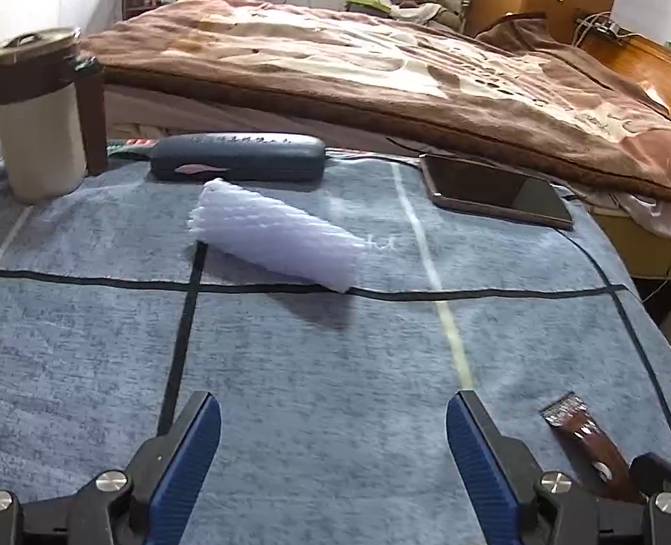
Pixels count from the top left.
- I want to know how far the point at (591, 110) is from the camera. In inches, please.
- It's about 43.8 in away.
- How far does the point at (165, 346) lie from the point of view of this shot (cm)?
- Looks like 20.6 cm.
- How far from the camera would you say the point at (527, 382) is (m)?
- The depth is 0.221 m.
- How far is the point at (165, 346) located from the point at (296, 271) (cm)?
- Somewhere around 8.7 cm.
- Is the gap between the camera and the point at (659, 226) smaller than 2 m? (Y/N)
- Y
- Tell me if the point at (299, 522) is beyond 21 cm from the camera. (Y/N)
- N
